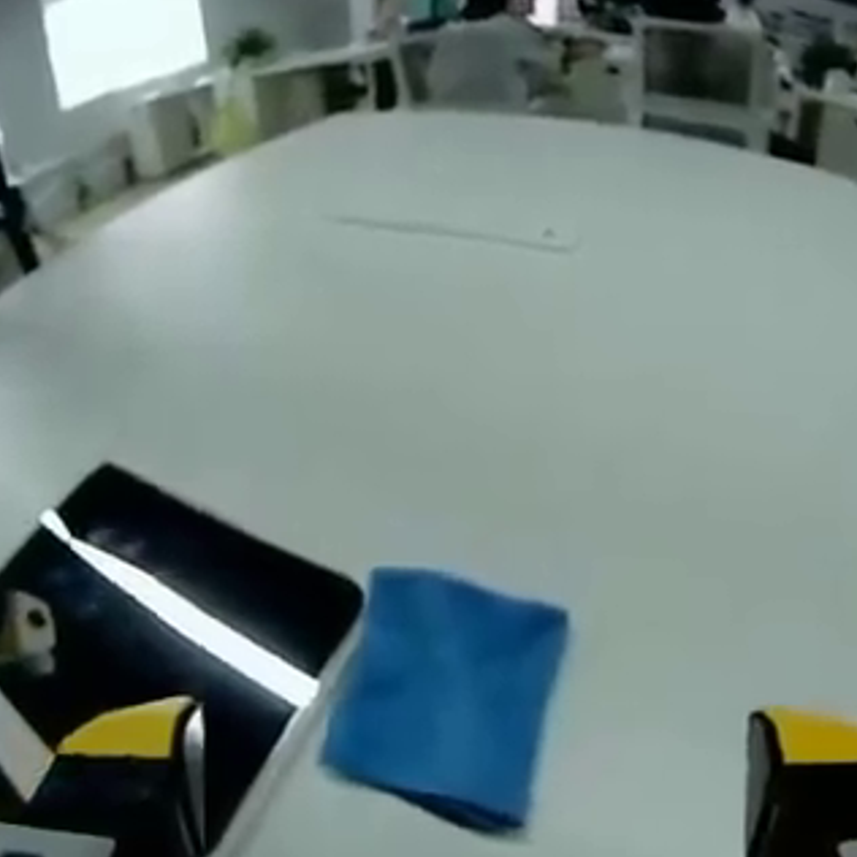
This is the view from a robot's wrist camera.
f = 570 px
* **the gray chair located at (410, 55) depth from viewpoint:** 195.2 centimeters
